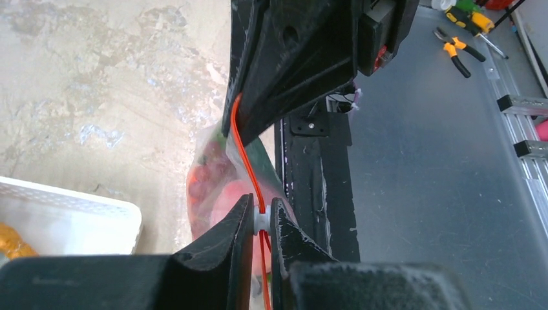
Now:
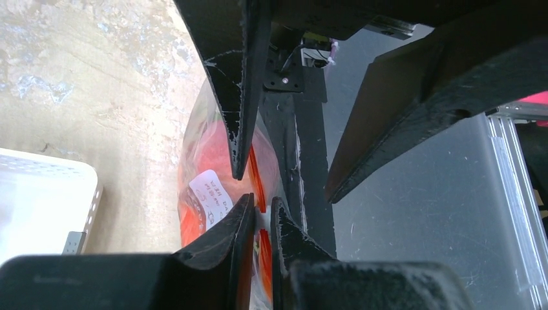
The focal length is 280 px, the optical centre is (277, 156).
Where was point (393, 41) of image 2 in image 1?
[415, 86]
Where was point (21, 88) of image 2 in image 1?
[82, 135]
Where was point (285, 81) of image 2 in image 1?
[311, 126]
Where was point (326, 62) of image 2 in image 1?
[349, 107]
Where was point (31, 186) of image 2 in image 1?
[83, 223]
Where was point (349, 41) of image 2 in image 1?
[372, 87]
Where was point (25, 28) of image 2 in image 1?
[90, 85]
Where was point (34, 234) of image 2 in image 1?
hidden
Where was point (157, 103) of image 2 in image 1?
[194, 147]
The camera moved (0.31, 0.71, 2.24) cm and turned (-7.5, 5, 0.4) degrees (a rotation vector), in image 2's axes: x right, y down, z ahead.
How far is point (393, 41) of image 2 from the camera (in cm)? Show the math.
Match in image 1: (415, 86)
Lens distortion: small
Without the rotation = (415, 86) rotated by (7.5, -5, -0.4) degrees = (390, 48)
Disparity in y = 48 - 41 = 7 px, too small to triangulate
Depth ~ 56.9 cm
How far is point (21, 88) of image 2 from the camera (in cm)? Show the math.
Match in image 1: (82, 135)
Lens distortion: small
Without the rotation = (82, 135) rotated by (7.5, -5, -0.4) degrees = (39, 96)
Disparity in x = 39 - 21 = 18 px
Pixels from centre = 39 - 277 = -238 px
Depth = (focal length * move right - pixels from centre * move ahead) / disparity = (280 * 0.31 - (-238) * 2.24) / 18 = (86.8 - (-533.12)) / 18 = 619.92 / 18 = 34.4 cm
